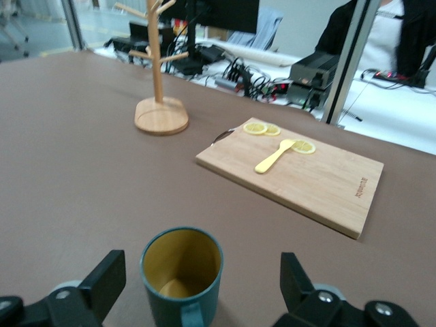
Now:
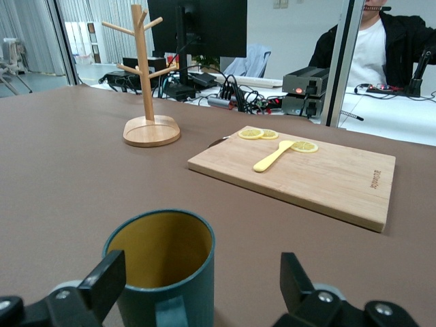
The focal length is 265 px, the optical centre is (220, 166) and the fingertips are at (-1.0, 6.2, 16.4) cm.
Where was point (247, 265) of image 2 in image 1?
[246, 262]
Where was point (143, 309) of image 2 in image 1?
[168, 309]
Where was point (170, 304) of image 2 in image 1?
[191, 308]
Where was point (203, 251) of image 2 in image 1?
[213, 264]
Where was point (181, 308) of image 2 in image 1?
[198, 311]
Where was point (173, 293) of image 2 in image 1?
[193, 301]
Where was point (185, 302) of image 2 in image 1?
[201, 307]
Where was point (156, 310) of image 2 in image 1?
[181, 312]
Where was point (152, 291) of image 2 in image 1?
[179, 300]
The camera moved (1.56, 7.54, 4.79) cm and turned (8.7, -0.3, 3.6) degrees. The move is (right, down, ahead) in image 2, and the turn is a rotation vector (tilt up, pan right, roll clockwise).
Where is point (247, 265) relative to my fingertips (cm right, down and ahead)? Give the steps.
Match in image 1: (246, 262)
Lens distortion: small
Corrected for the turn = (246, 262) rotated by (-8.7, 0.3, -3.6) degrees = (257, 309)
Disparity in y = 309 − 265 = 44 px
Pixels from centre = 309 − 166 = 143 px
Depth = (focal length × move down − pixels from centre × move ahead) / disparity = (265 × 7.54 − 143 × 4.79) / 44 = (1998.1 − 684.97) / 44 = 1313.13 / 44 = 29.8 cm
Right of the camera = (x − centre x) × depth / focal length = (247 − 220) × 29.8 / 265 = 3.0 cm
Down from the camera = (y − centre y) × depth / focal length = (265 − 166) × 29.8 / 265 = 11.1 cm
From the fingertips = (right, down, depth) − fingertips = (3.0, 11.1, 29.8) − (-1.0, 6.2, 16.4) = (4.0, 4.9, 13.4) cm
Would the fingertips close on that exact spot? no
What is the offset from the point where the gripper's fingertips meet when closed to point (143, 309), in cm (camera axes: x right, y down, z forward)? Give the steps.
Match in image 1: (168, 309)
Lens distortion: small
Corrected for the turn = (168, 309) rotated by (-8.7, 0.3, -3.6) degrees = (175, 369)
Disparity in y = 369 − 309 = 60 px
Pixels from centre = 369 − 166 = 203 px
Depth = (focal length × move down − pixels from centre × move ahead) / disparity = (265 × 7.54 − 203 × 4.79) / 60 = (1998.1 − 972.37) / 60 = 1025.73 / 60 = 17.1 cm
Right of the camera = (x − centre x) × depth / focal length = (143 − 220) × 17.1 / 265 = -5.0 cm
Down from the camera = (y − centre y) × depth / focal length = (309 − 166) × 17.1 / 265 = 9.2 cm
From the fingertips = (right, down, depth) − fingertips = (-5.0, 9.2, 17.1) − (-1.0, 6.2, 16.4) = (-4.0, 3.0, 0.7) cm
Would the fingertips close on that exact spot? no
